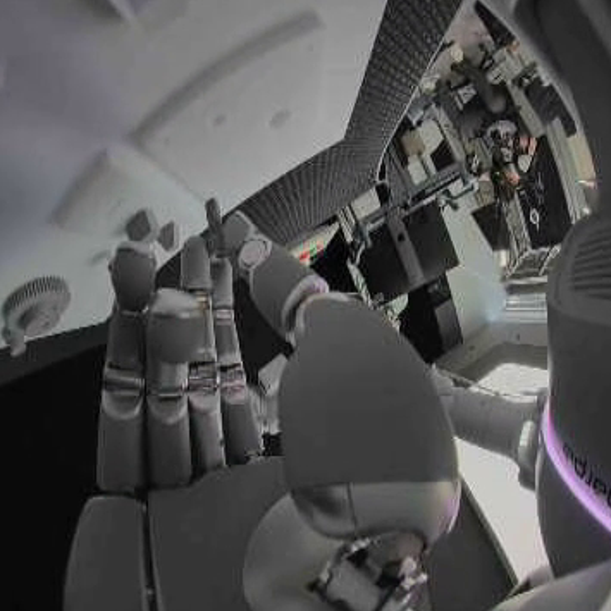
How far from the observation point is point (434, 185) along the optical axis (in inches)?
41.52

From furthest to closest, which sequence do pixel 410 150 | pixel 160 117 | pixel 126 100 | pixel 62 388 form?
1. pixel 410 150
2. pixel 62 388
3. pixel 160 117
4. pixel 126 100

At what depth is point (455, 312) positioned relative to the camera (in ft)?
10.932

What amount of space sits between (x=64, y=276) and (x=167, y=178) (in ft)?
0.365

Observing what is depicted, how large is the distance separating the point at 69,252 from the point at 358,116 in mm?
293

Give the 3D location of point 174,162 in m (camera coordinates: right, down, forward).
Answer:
(-0.082, -0.077, 0.123)

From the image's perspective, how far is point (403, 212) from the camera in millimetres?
1167

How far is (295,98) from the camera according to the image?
0.143m

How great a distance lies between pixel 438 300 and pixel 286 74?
3.884 m

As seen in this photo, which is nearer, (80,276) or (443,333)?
(80,276)

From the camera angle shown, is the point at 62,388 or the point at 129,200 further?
the point at 62,388

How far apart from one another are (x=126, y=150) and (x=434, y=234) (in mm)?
1333

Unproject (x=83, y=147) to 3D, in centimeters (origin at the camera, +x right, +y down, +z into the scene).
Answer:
(-10.1, -6.5, 6.5)

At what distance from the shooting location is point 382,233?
3.916 ft

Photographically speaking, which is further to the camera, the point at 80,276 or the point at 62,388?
the point at 62,388

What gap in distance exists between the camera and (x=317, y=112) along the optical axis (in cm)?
17.6

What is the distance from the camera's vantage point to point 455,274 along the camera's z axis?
315.2 cm

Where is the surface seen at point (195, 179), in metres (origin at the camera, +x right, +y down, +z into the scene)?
(-0.082, -0.080, 0.154)

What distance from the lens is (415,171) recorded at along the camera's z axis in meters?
2.638

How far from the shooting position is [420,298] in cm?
341.5

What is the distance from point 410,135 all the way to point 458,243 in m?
2.603

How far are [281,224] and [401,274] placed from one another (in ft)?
3.116

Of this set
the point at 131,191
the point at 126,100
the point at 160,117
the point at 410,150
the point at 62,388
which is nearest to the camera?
the point at 126,100
